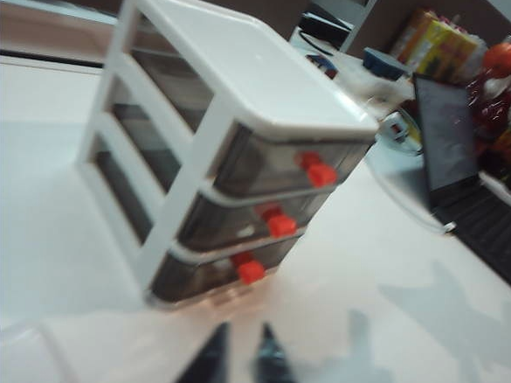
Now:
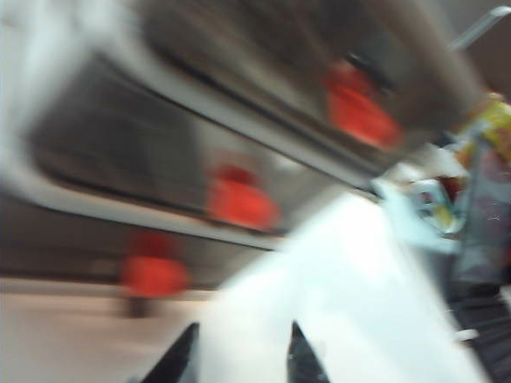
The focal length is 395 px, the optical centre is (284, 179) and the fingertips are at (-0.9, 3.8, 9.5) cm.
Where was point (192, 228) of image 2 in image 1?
[259, 244]
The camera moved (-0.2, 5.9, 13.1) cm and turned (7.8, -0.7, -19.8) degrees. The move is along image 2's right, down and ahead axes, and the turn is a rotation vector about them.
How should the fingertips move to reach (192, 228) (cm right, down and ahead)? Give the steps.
In image 1: (259, 244)
Lens distortion: small
With the camera's turn undone = (259, 244) rotated by (-7.8, 0.7, 19.8) degrees = (233, 288)
Shift in y = 288 − 228 = 60 px
Pixels from centre = 288 − 179 = 109 px
Depth = (focal length × move down − pixels from centre × move ahead) / shift = (395 × 5.9 − 109 × 13.1) / 60 = (2330.5 − 1427.9) / 60 = 902.6 / 60 = 15.0 cm
Right of the camera = (x − centre x) × depth / focal length = (192 − 284) × 15.0 / 395 = -3.5 cm
Down from the camera = (y − centre y) × depth / focal length = (228 − 179) × 15.0 / 395 = 1.9 cm
From the fingertips = (right, down, depth) − fingertips = (-3.5, 1.9, 15.0) − (-0.9, 3.8, 9.5) = (-2.6, -1.9, 5.5) cm
Between the fingers? no
